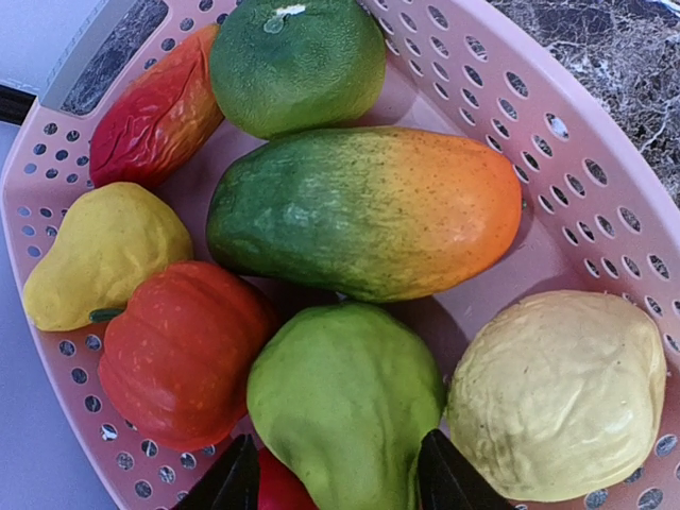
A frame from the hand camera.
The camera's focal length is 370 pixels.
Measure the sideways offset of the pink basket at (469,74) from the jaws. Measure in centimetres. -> 4.1 centimetres to the right
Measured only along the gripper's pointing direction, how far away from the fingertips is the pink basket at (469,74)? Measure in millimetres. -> Approximately 52 millimetres
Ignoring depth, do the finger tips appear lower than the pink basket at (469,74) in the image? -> Yes
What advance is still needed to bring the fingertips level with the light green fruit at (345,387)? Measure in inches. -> Approximately 0.4 inches
